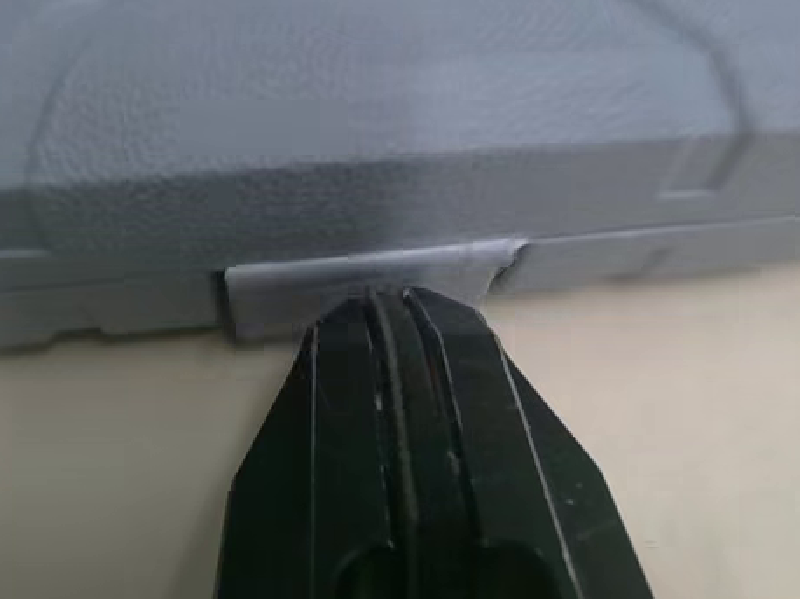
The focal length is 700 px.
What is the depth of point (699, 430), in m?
0.106
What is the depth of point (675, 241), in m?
0.101
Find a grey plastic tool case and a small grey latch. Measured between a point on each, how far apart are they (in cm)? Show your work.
Grey plastic tool case: at (605, 51), depth ≈ 8.4 cm
Small grey latch: at (275, 299), depth ≈ 8.9 cm
Gap across the image ≈ 5.1 cm
Depth gap = 8.9 - 8.4 = 0.5 cm
Total distance = sqrt(gap across the image^2 + depth gap^2) = sqrt(5.1^2 + 0.5^2) = 5.1 cm
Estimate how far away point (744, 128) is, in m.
0.080
